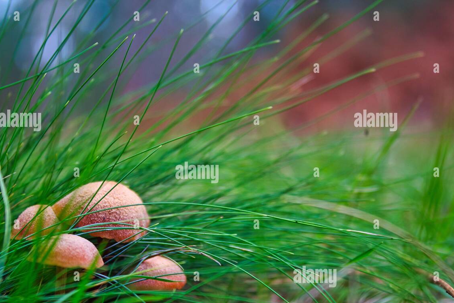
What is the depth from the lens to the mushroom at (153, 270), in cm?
28.7
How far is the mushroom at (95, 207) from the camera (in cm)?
29.0
